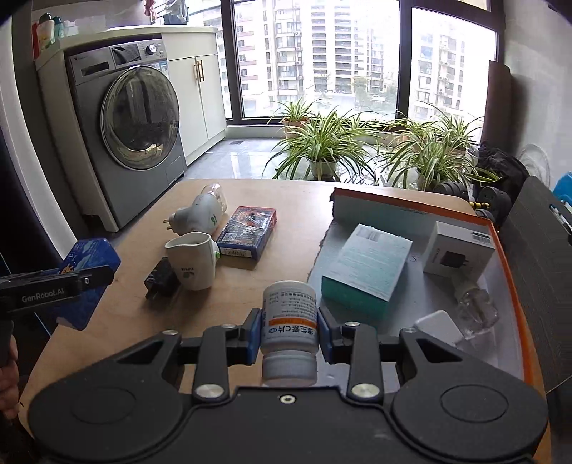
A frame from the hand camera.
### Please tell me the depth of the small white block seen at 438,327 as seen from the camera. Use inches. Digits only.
8.0

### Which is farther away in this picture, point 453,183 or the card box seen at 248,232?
point 453,183

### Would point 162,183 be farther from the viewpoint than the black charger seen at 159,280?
yes

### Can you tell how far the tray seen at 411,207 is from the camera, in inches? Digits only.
12.7

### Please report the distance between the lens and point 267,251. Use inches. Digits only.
13.3

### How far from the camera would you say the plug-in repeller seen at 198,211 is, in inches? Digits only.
13.1

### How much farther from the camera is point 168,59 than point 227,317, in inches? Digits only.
30.0

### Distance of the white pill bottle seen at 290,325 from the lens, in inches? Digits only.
4.8

